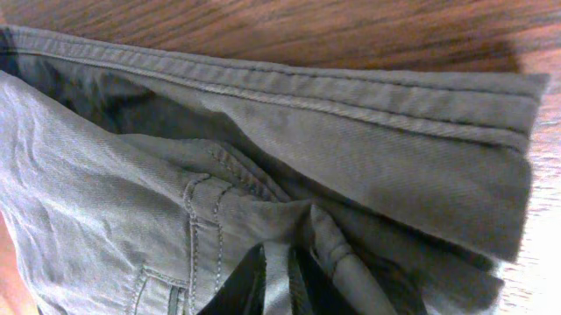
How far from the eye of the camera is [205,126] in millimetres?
108

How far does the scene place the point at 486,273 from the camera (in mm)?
71

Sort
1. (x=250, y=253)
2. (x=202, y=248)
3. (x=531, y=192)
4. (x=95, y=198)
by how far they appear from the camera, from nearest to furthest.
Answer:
1. (x=531, y=192)
2. (x=250, y=253)
3. (x=202, y=248)
4. (x=95, y=198)

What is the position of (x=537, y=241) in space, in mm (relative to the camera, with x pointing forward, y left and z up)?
(70, -64, -21)

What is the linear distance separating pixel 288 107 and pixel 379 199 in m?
0.036

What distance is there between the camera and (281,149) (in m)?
0.087

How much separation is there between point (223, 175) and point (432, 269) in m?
0.070

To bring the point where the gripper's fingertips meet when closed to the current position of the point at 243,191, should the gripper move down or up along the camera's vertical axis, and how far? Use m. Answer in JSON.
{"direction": "up", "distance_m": 0.023}

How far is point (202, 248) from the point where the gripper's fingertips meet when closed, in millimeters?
30

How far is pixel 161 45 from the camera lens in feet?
0.348

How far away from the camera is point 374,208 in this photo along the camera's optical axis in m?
0.078

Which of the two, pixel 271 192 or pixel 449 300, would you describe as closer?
pixel 449 300

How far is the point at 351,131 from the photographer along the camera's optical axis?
0.251ft

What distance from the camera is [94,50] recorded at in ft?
0.406

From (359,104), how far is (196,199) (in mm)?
64

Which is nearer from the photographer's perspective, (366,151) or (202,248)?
(366,151)

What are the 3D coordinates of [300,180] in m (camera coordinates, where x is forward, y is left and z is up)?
(0.091, -0.007, -0.008)

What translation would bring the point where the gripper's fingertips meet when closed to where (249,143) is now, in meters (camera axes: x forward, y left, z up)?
(0.004, 0.010, 0.039)

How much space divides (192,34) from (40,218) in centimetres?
16.6

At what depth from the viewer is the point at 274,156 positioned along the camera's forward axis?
3.61 inches

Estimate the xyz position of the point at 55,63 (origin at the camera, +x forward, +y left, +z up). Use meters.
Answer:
(0.140, 0.111, 0.046)

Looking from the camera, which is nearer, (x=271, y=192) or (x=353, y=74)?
(x=353, y=74)

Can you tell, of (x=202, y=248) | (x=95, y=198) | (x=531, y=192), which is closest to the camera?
(x=531, y=192)

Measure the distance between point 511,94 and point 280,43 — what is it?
0.189 ft

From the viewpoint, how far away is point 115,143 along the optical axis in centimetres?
12.0

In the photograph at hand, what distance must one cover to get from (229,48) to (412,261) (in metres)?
0.084

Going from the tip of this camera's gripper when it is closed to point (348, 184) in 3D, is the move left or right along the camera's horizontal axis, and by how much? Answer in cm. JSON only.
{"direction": "right", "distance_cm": 2.0}
